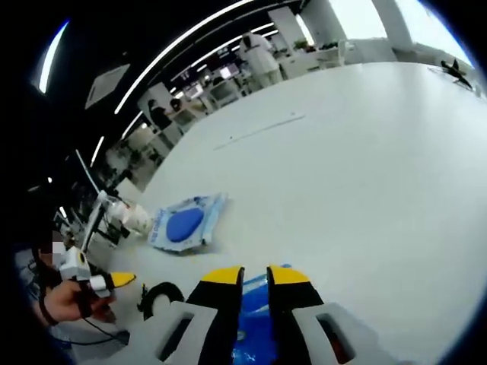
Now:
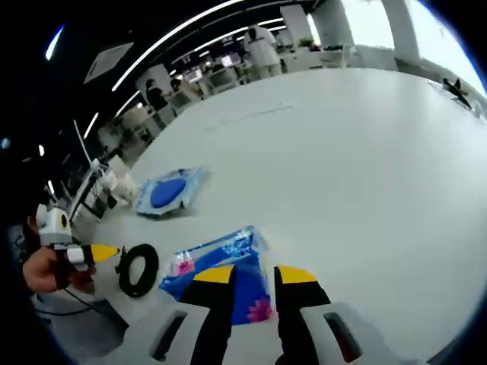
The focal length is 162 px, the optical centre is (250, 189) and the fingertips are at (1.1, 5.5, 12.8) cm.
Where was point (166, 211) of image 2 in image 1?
[186, 247]
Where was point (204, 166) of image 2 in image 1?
[222, 194]
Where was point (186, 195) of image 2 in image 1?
[207, 231]
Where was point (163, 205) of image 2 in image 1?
[181, 240]
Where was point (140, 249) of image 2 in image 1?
[162, 287]
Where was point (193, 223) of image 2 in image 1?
[218, 261]
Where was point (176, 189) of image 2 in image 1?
[194, 222]
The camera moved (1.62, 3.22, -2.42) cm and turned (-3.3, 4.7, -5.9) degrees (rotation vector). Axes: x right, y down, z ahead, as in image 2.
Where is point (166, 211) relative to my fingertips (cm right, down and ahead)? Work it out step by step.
Match in image 1: (186, 247)
Lens distortion: too large to triangulate
Estimated depth ≈ 26.3 cm
Right of the camera ≈ -15.3 cm
Down from the camera ≈ 3.8 cm
From the fingertips = (right, down, depth) - fingertips = (-15.3, 3.8, 26.3) - (1.1, 5.5, 12.8) = (-16.4, -1.7, 13.5) cm
Between the fingers? no
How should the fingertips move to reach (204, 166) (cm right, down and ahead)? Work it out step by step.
Match in image 1: (222, 194)
Lens distortion: too large to triangulate
Estimated depth ≈ 30.7 cm
Right of the camera ≈ -9.2 cm
Down from the camera ≈ -4.7 cm
From the fingertips = (right, down, depth) - fingertips = (-9.2, -4.7, 30.7) - (1.1, 5.5, 12.8) = (-10.3, -10.2, 17.9) cm
Between the fingers? no
